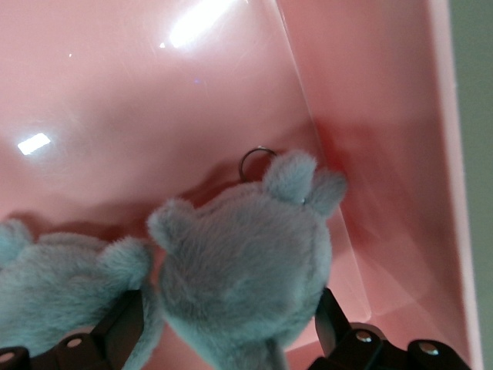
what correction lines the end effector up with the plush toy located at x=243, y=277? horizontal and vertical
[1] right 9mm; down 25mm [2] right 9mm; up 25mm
2
